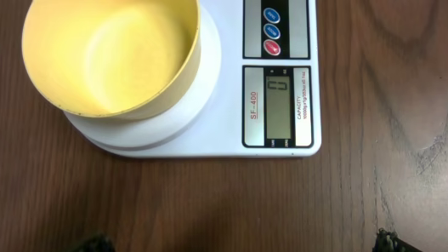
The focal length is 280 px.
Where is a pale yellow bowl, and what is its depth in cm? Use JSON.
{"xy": [112, 49], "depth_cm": 21.8}
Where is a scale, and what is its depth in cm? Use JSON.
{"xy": [245, 115], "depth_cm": 21.8}
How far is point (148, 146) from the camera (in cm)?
21.2
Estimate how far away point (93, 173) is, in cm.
24.6
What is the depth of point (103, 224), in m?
0.24
